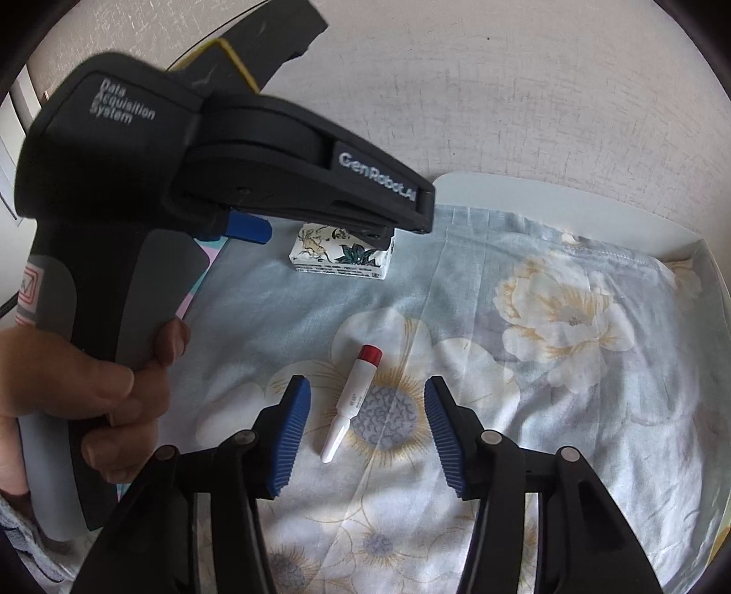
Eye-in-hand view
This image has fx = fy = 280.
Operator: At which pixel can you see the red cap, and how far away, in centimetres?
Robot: (370, 355), 14 centimeters
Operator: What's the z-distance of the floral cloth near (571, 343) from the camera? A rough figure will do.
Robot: Around 13 centimeters.
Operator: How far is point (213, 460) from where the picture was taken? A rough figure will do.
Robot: 6 centimeters, roughly.
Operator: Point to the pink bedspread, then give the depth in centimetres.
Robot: This image doesn't seem to have a pink bedspread in it.
